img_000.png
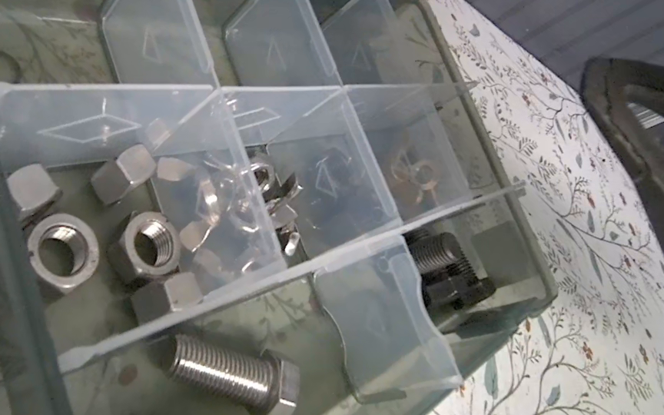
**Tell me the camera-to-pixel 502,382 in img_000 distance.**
354 millimetres

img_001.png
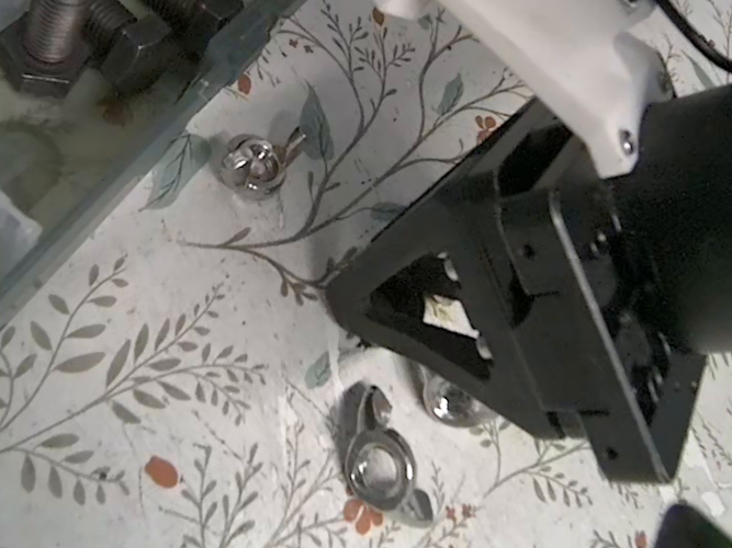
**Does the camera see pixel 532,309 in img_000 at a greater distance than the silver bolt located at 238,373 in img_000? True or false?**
true

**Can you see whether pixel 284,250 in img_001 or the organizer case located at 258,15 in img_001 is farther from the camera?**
pixel 284,250 in img_001

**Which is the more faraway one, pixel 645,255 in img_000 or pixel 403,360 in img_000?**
pixel 645,255 in img_000

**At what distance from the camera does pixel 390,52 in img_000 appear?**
292 millimetres

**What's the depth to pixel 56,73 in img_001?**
208 millimetres

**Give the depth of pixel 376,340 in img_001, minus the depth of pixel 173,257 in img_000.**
39 millimetres

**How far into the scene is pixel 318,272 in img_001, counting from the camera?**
251 millimetres

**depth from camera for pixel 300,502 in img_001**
222 millimetres

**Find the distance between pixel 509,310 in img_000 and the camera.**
306 millimetres

